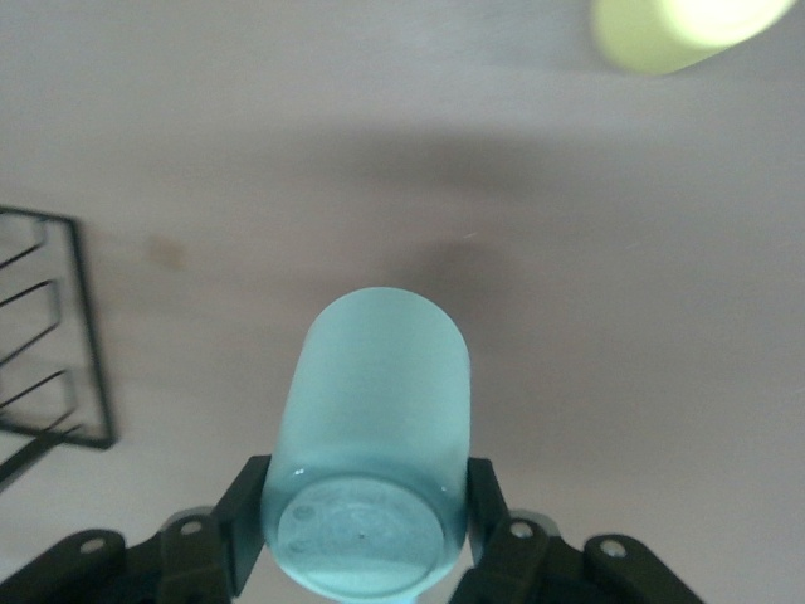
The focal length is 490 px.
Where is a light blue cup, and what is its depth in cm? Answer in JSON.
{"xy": [365, 510], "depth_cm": 12.3}
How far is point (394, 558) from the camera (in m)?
0.128
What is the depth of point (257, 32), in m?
0.306
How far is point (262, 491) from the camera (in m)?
0.137
